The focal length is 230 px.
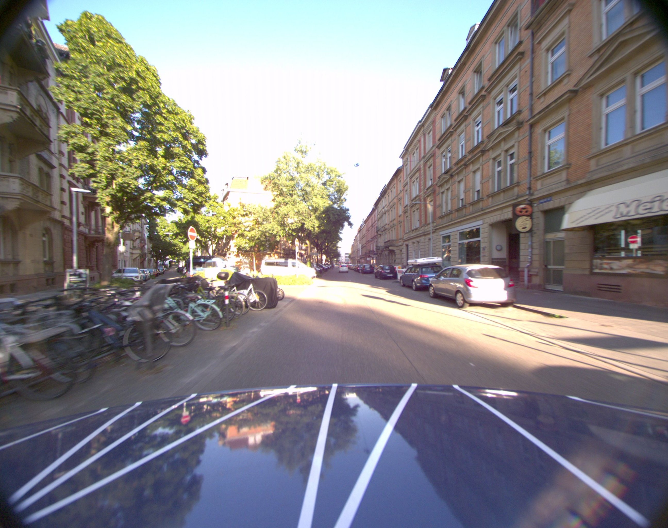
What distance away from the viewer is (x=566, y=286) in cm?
953

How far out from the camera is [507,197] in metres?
12.9

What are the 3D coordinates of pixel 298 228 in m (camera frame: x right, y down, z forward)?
(-4.27, -4.46, 27.56)

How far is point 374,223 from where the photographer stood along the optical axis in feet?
195

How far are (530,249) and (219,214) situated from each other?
35139mm

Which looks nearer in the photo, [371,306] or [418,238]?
[371,306]

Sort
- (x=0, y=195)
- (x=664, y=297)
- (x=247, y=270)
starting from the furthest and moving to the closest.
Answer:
(x=247, y=270), (x=0, y=195), (x=664, y=297)

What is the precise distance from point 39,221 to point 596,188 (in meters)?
25.3

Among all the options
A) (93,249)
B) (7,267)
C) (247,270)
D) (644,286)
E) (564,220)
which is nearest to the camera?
(644,286)

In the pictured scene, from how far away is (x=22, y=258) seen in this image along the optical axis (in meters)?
12.2

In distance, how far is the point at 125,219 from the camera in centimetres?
1447

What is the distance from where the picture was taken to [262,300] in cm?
798

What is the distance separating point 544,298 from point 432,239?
13884 millimetres

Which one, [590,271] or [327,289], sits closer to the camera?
[590,271]

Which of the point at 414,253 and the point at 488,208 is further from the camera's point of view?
the point at 414,253

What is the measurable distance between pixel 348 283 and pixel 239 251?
2714cm

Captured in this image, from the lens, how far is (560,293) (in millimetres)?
10091

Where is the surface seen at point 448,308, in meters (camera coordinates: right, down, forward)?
(4.21, 1.56, 8.72)

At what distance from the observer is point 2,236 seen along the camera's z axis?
11.2 metres

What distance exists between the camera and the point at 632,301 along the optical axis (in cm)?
739

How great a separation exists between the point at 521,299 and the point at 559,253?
110 inches

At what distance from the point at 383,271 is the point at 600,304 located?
50.8ft

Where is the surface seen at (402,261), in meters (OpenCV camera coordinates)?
(9.75, -0.72, 33.93)
